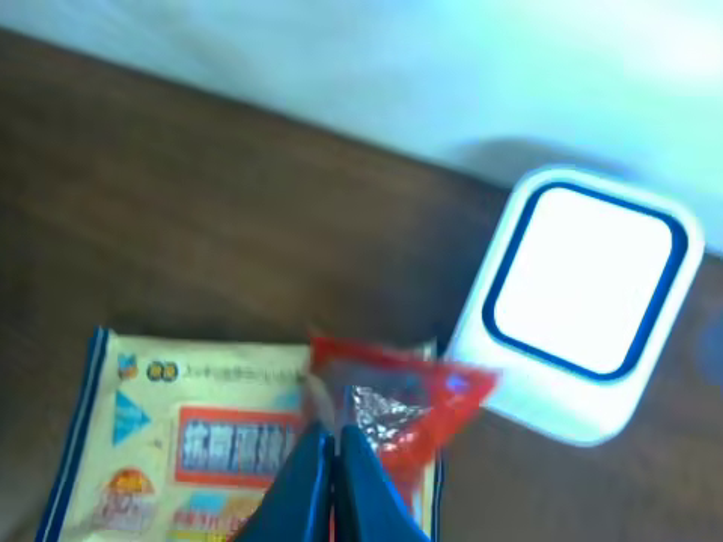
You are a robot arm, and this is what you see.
Estimate the camera's range to the point at (x=91, y=38). (Unit: centimeters) Roughly is fine. Reply in plain English.
=> Looking through the camera, the point at (x=91, y=38) is about 41 centimeters away.
What's the distance to the point at (x=511, y=54) from the camera position in centimeters? Roughly is fine. Reply in plain English.
=> The range from the camera to the point at (x=511, y=54) is 26 centimeters.
quick check: the point at (x=675, y=219) or the point at (x=76, y=220) closer to cam? Reply in plain English.
=> Between the point at (x=675, y=219) and the point at (x=76, y=220), the lens is nearest to the point at (x=675, y=219).
Tell me how far it is between the point at (x=536, y=371) and the point at (x=76, y=220). (Unit: centimeters) Roughly is fine. Reply in plain English.
=> Between the point at (x=536, y=371) and the point at (x=76, y=220), the distance is 35 centimeters.
